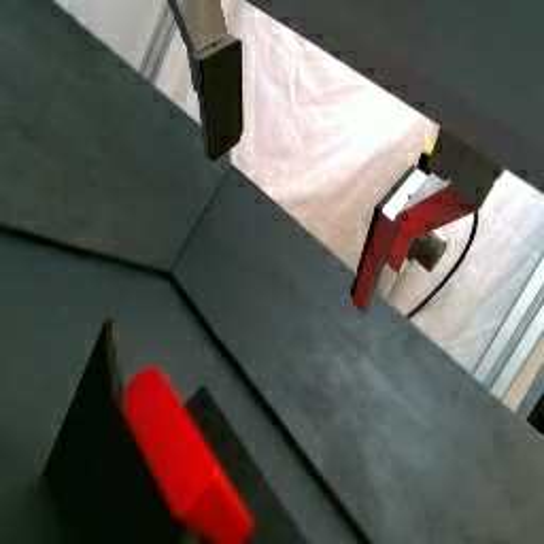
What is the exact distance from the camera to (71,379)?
0.768 ft

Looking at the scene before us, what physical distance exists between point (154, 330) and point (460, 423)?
0.34 m

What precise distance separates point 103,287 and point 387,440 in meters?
0.32

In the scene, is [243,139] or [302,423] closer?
[302,423]

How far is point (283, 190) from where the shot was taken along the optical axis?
0.63 metres

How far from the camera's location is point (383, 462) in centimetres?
33.2

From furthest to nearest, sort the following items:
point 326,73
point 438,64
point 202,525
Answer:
point 326,73 > point 202,525 > point 438,64

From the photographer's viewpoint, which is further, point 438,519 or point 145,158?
point 145,158

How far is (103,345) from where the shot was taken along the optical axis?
0.16 metres

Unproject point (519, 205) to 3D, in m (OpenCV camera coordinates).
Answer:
(0.356, -0.073, 0.461)

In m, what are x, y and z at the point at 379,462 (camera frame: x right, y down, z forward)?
(0.114, 0.142, 0.332)

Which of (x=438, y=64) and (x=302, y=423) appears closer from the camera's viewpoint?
(x=438, y=64)

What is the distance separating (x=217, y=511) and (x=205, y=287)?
0.32m

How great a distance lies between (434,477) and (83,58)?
516mm

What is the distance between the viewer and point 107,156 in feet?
1.32

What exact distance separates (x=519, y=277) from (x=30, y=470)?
0.55 meters

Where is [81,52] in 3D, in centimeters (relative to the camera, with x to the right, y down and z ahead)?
(-21.7, -19.6, 38.8)

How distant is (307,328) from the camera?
42.0cm

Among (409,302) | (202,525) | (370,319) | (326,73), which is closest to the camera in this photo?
(202,525)

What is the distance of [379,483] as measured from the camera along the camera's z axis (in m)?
0.32

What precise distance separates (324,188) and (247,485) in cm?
44.6

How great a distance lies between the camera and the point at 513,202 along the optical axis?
1.528 feet

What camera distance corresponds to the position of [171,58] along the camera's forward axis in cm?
88.5
